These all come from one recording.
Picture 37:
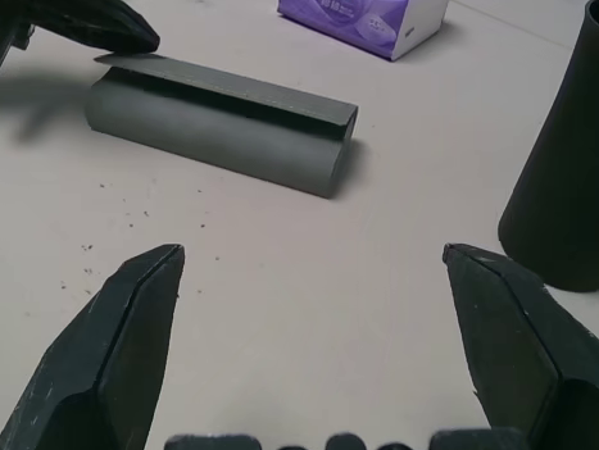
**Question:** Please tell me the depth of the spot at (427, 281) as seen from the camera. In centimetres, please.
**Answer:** Looks like 24.1 centimeters.

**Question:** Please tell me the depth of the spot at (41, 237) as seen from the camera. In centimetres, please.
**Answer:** Roughly 22.4 centimeters.

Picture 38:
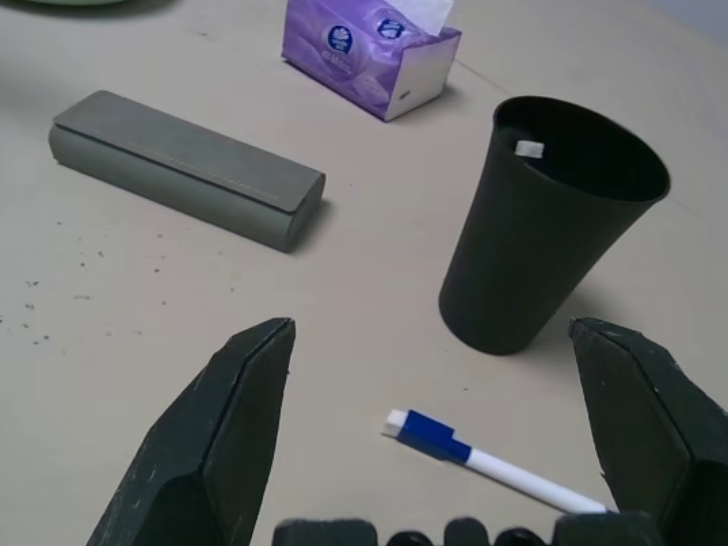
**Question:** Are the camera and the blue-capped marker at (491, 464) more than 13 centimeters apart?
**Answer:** Yes.

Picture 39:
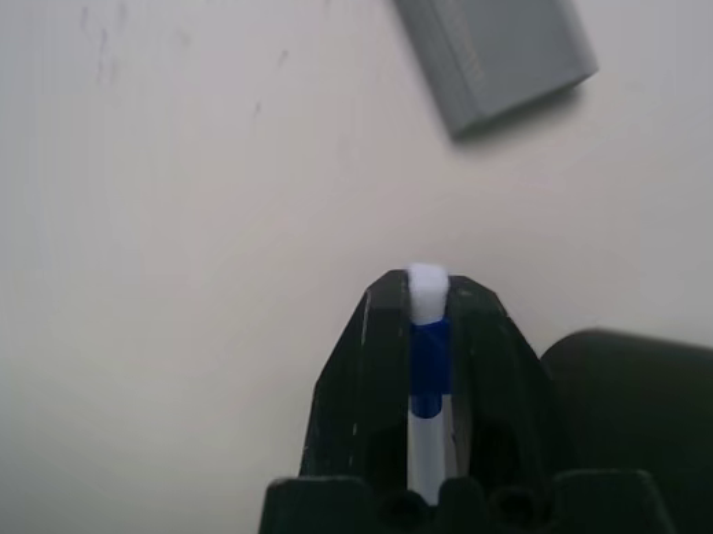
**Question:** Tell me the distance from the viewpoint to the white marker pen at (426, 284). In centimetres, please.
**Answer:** The white marker pen at (426, 284) sits about 11.4 centimeters away.

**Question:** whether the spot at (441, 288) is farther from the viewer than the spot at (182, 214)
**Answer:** No.

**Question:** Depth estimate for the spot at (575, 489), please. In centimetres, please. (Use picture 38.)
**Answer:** It's about 23.7 centimeters away.

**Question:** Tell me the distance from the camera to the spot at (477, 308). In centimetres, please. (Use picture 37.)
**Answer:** Around 11.0 centimeters.

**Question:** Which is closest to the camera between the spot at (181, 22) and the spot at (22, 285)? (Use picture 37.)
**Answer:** Closer: the spot at (22, 285)

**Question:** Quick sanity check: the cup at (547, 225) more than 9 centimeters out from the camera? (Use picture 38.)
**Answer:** Yes.

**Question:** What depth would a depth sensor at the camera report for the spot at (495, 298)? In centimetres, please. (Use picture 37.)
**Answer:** About 10.2 centimeters from the camera.

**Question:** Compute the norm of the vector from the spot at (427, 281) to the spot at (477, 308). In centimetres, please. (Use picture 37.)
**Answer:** 13.4 centimeters or so.

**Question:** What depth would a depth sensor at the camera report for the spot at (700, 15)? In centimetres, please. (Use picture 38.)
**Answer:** That's 126.9 centimeters.

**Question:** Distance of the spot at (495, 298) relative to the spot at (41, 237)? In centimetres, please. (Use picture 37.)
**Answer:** Close to 19.9 centimeters.

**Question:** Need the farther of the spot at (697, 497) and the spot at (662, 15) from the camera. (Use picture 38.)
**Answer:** the spot at (662, 15)

